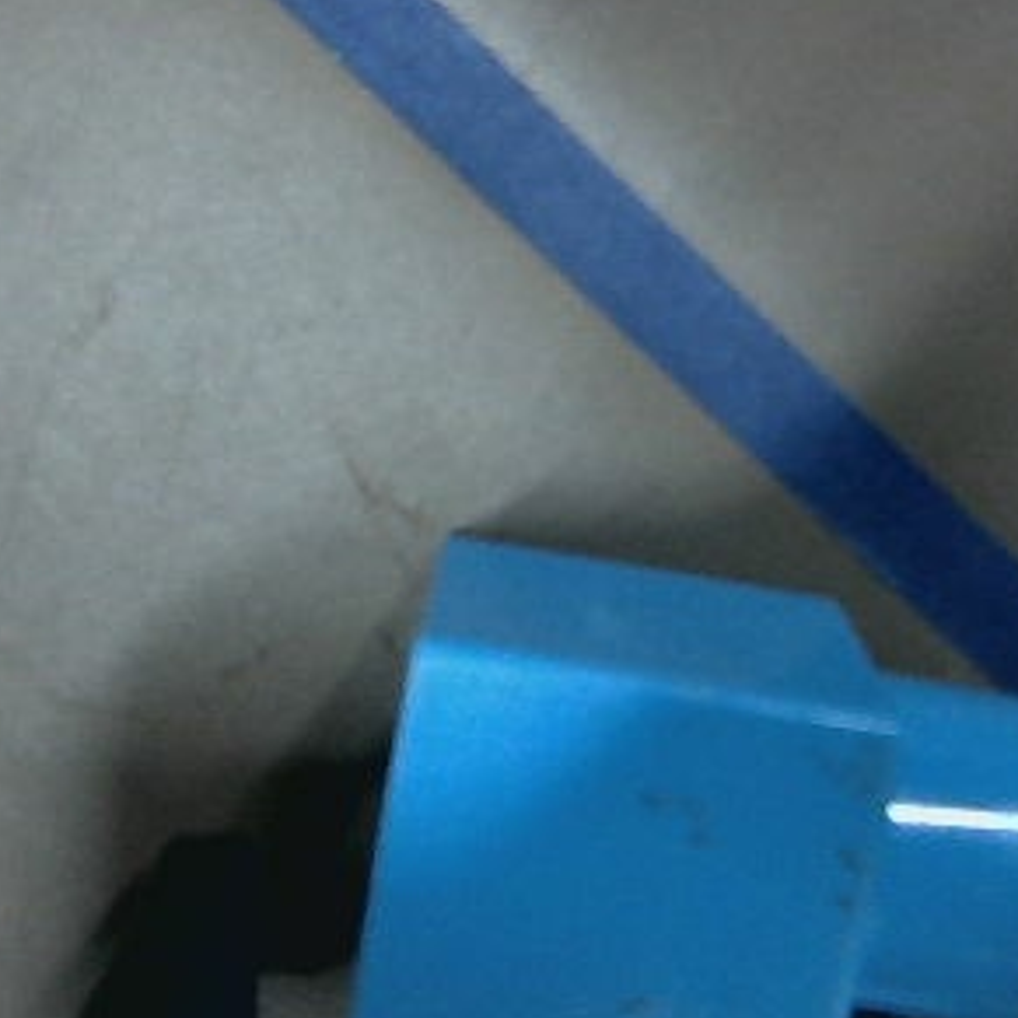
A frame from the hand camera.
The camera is 0.146 meters above the work surface.
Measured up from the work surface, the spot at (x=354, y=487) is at 0.000 meters.
